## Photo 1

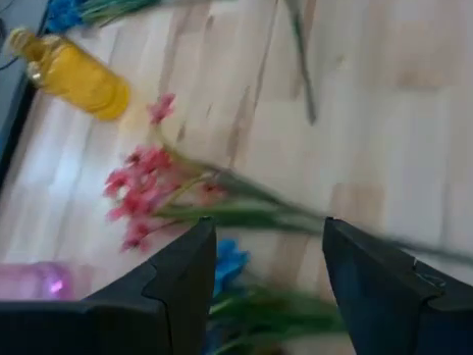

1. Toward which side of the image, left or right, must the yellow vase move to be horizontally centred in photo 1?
right
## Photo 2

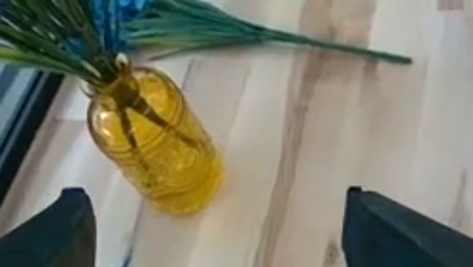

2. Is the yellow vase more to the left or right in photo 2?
left
